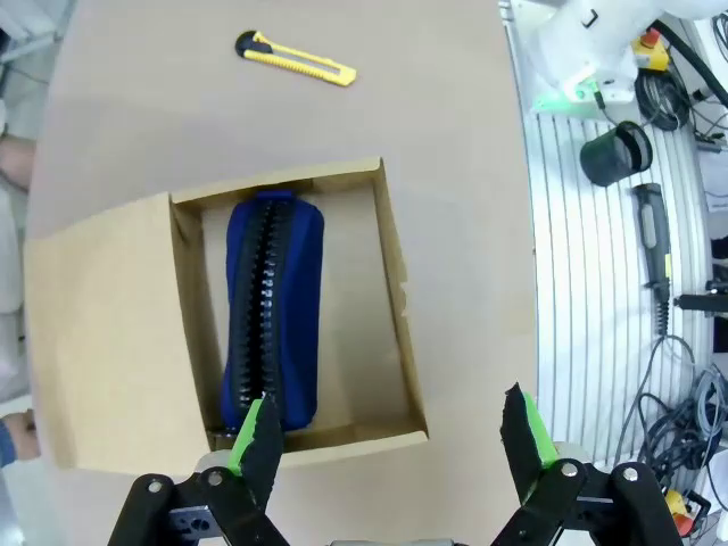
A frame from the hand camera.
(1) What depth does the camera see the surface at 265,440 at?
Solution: It's 0.121 m away.
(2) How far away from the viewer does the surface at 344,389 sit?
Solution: 0.379 m or so.
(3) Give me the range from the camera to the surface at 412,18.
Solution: It's roughly 0.347 m from the lens.
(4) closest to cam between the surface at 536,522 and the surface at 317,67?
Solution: It's the surface at 536,522.
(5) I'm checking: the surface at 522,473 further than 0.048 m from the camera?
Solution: yes
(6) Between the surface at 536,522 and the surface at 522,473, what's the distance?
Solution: Roughly 0.033 m.
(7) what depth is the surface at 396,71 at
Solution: Roughly 0.353 m.
